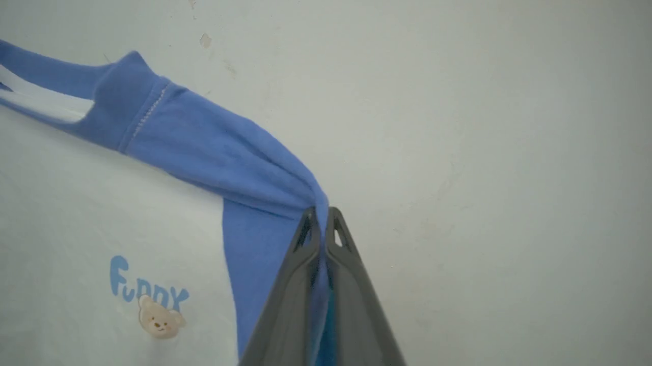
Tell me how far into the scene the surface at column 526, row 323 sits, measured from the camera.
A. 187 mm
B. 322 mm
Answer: B. 322 mm
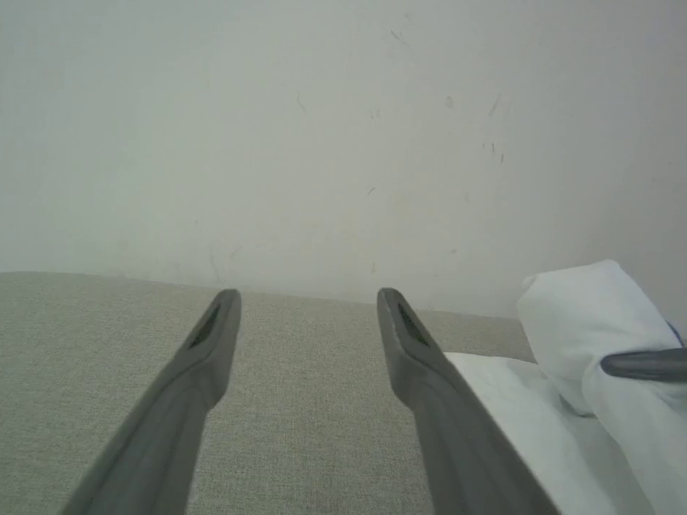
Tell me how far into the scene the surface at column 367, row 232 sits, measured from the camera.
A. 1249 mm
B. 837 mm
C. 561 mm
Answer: C. 561 mm
